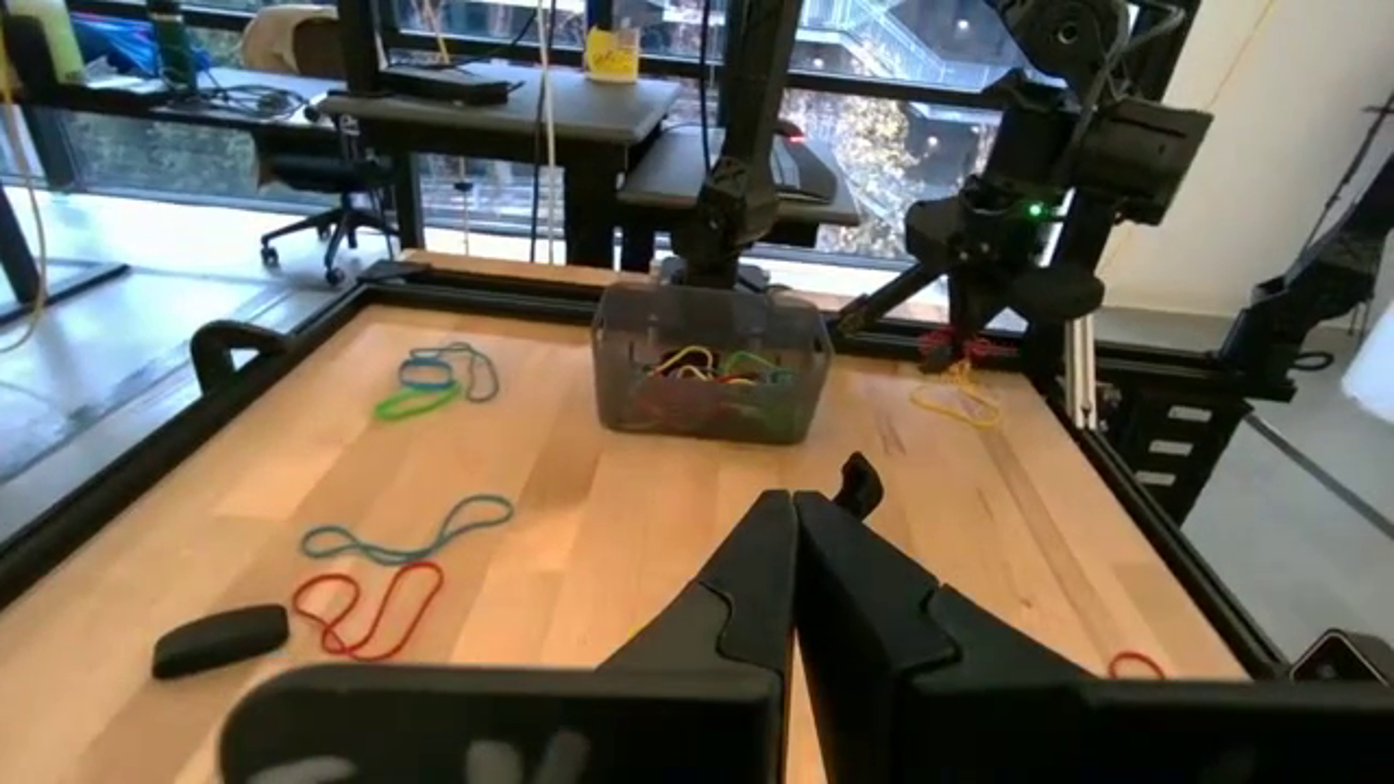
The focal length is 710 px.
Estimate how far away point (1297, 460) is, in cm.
237.3
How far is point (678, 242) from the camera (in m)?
0.71
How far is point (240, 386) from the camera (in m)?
0.56
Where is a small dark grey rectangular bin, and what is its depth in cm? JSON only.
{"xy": [752, 336], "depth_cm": 67.0}
